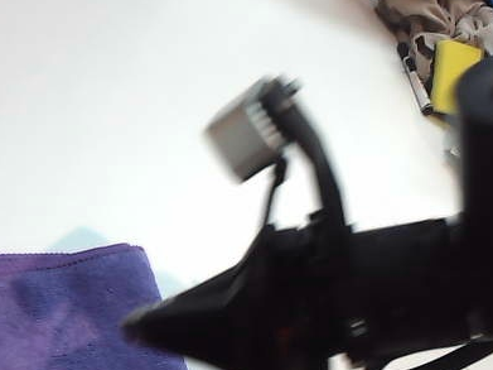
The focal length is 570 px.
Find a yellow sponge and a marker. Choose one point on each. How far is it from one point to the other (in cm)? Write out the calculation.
Yellow sponge: pixel (455, 56), depth ≈ 86.3 cm
Marker: pixel (421, 95), depth ≈ 87.5 cm
Offset in the image plane ≈ 7.3 cm
Depth offset = 87.5 - 86.3 = 1.2 cm
Distance = sqrt(offset in the image plane^2 + depth offset^2) = sqrt(7.3^2 + 1.2^2) = 7.4 cm
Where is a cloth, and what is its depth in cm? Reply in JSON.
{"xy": [424, 15], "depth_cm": 89.7}
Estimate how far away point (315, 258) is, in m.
0.237
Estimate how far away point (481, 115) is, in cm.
18.7
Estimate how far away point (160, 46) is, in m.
0.533
